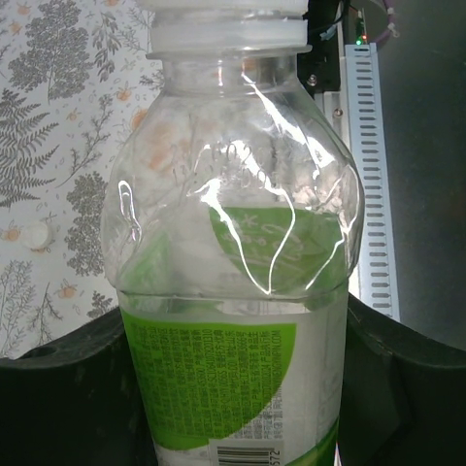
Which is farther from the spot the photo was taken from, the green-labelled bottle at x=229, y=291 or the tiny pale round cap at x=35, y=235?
The tiny pale round cap.
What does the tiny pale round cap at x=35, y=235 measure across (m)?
0.031 m.
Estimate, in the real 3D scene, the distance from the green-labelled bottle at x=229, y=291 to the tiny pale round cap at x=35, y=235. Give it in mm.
423 mm.
